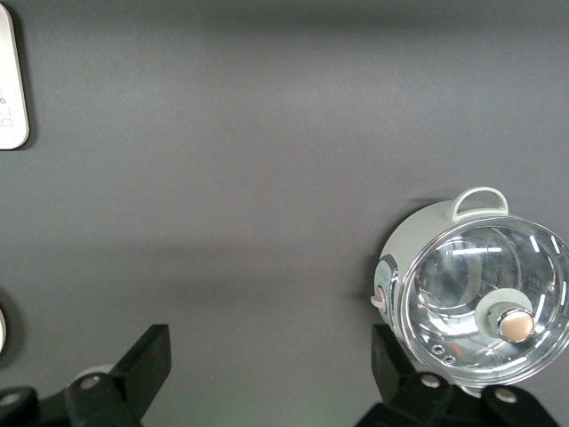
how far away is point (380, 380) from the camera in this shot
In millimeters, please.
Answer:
Close to 134 mm.
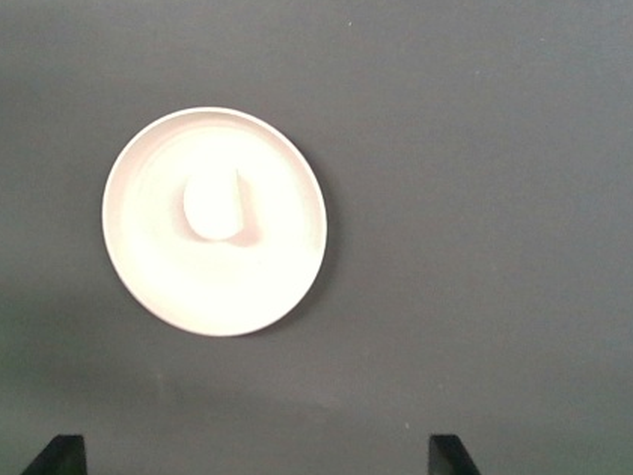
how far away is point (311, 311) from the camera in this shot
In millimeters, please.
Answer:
Close to 528 mm.
